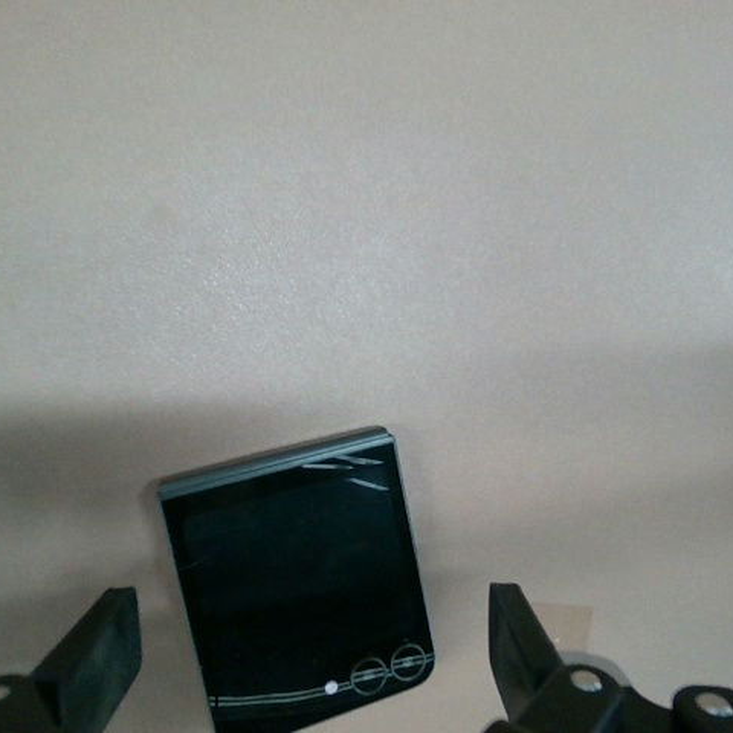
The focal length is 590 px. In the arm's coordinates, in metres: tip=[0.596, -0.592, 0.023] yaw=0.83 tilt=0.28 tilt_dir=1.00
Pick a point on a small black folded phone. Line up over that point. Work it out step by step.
Small black folded phone: pixel (297, 590)
Spot straight below the gripper: (305, 575)
Error right in the picture ≈ -0.003 m
Error up in the picture ≈ -0.004 m
Picture right, in the arm's axes = (cos(yaw), sin(yaw)) = (cos(0.83), sin(0.83)) = (0.675, 0.738)
Picture up, in the arm's axes = (-sin(yaw), cos(yaw)) = (-0.738, 0.675)
Move = error right × picture right + error up × picture up = -0.003 × (0.675, 0.738) + (-0.004) × (-0.738, 0.675) = (0.001, -0.005) m
New position = tip + move = (0.596, -0.592) + (0.001, -0.005) = (0.597, -0.597) m
Length of the move = √(0.001² + (-0.005)²) = 0.005 m
Lined up already (within 0.02 m)? 0.005 < 0.02, so yes
